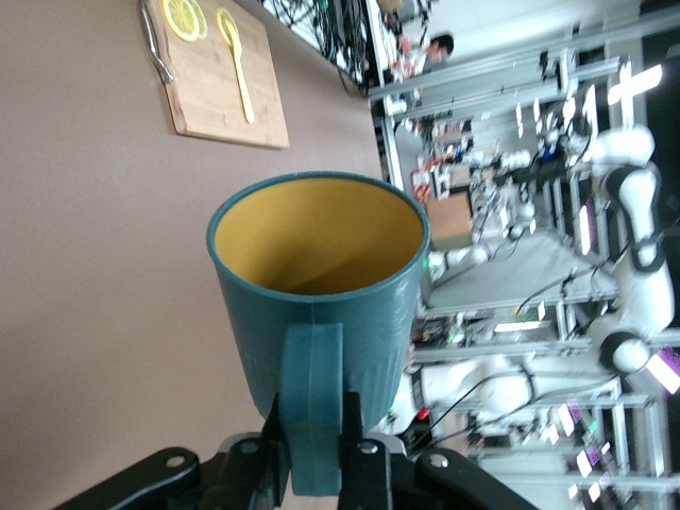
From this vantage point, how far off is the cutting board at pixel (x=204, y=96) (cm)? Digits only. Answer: 57.0
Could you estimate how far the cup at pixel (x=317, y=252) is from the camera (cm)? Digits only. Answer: 20.2
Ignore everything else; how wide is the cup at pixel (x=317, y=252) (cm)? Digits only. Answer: 7.2
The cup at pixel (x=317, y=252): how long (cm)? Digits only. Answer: 11.4
